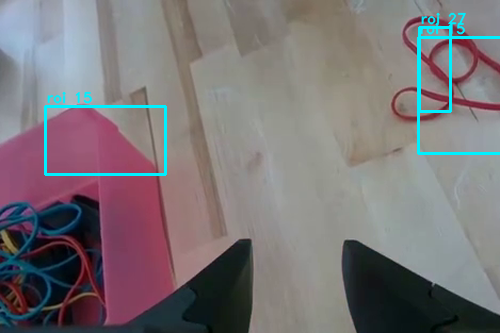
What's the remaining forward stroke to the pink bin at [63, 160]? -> Around 0.150 metres
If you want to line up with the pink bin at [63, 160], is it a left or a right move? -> Left
